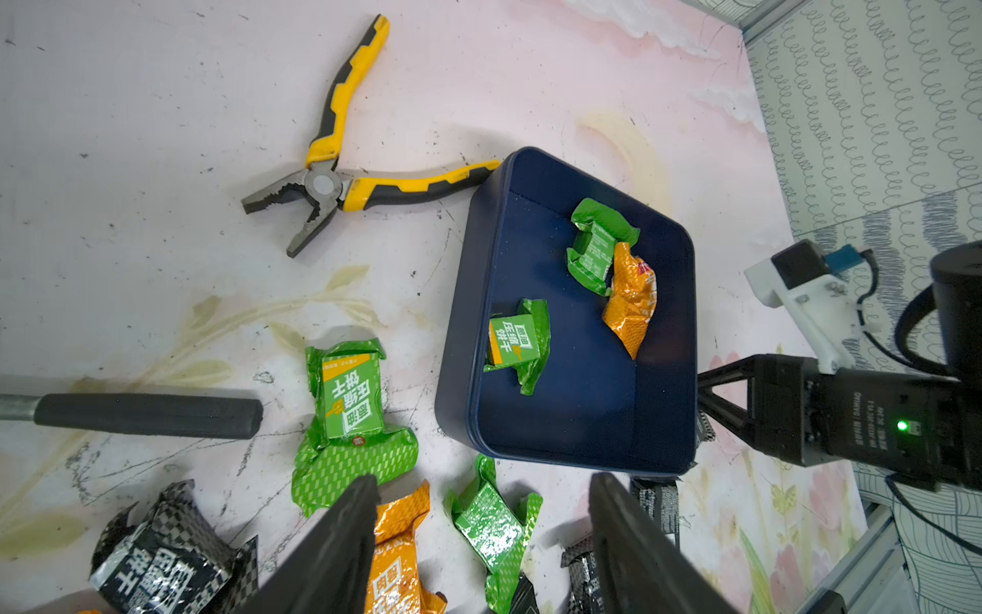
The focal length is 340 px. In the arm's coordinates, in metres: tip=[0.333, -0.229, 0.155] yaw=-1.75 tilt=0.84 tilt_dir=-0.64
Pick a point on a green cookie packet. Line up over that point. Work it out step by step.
Green cookie packet: pixel (349, 446)
Going straight down, the gripper lands at: (394, 443)
Offset right in the image ≈ -0.024 m
Offset up in the image ≈ 0.000 m
Image right, in the arm's axes = (cos(yaw), sin(yaw)) = (cos(-1.75), sin(-1.75)) = (-0.178, -0.984)
Image up, in the arm's axes = (-sin(yaw), cos(yaw)) = (0.984, -0.178)
Move = offset right × image right + offset up × image up = -0.024 × (-0.178, -0.984) + 0.000 × (0.984, -0.178) = (0.004, 0.024) m
Goal = tip + move = (0.333, -0.229) + (0.004, 0.024) = (0.337, -0.205) m
Distance to move = √(0.004² + 0.024²) = 0.024 m
Lined up before moving (within 0.02 m)? 0.024 ≥ 0.02, so no
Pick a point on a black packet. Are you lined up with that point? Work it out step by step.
Black packet: pixel (165, 568)
Going straight down, the gripper lands at: (394, 443)
Offset right in the image ≈ -0.095 m
Offset up in the image ≈ -0.043 m
Image right, in the arm's axes = (cos(yaw), sin(yaw)) = (cos(-1.75), sin(-1.75)) = (-0.178, -0.984)
Image up, in the arm's axes = (-sin(yaw), cos(yaw)) = (0.984, -0.178)
Move = offset right × image right + offset up × image up = -0.095 × (-0.178, -0.984) + (-0.043) × (0.984, -0.178) = (-0.025, 0.101) m
Goal = tip + move = (0.333, -0.229) + (-0.025, 0.101) = (0.308, -0.128) m
Distance to move = √((-0.025)² + 0.101²) = 0.104 m
Lined up (within 0.02 m)? 0.104 ≥ 0.02, so no
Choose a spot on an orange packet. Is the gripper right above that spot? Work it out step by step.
Orange packet: pixel (629, 310)
Going straight down, the gripper lands at: (394, 443)
Offset right in the image ≈ 0.189 m
Offset up in the image ≈ 0.089 m
Image right, in the arm's axes = (cos(yaw), sin(yaw)) = (cos(-1.75), sin(-1.75)) = (-0.178, -0.984)
Image up, in the arm's axes = (-sin(yaw), cos(yaw)) = (0.984, -0.178)
Move = offset right × image right + offset up × image up = 0.189 × (-0.178, -0.984) + 0.089 × (0.984, -0.178) = (0.054, -0.202) m
Goal = tip + move = (0.333, -0.229) + (0.054, -0.202) = (0.387, -0.431) m
Distance to move = √(0.054² + (-0.202)²) = 0.209 m
Lined up (within 0.02 m)? 0.209 ≥ 0.02, so no
